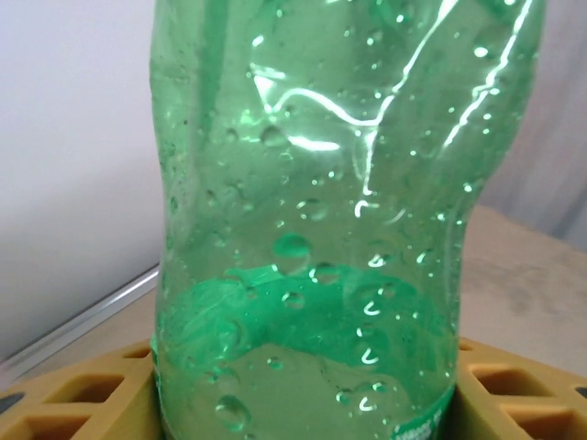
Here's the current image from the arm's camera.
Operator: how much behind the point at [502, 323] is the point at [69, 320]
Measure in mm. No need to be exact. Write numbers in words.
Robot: Ninety-four millimetres
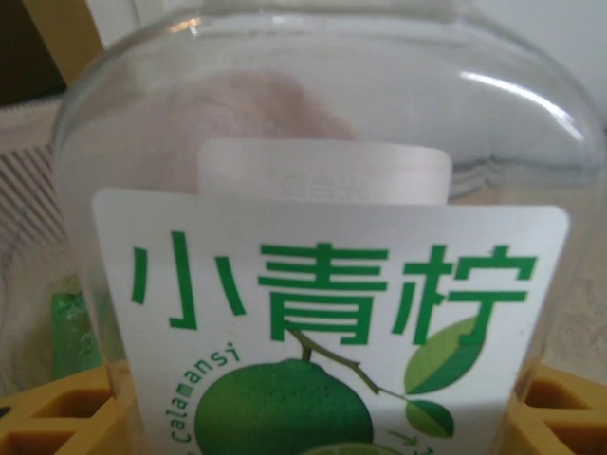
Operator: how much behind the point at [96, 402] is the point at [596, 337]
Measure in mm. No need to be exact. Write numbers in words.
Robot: Four hundred one millimetres
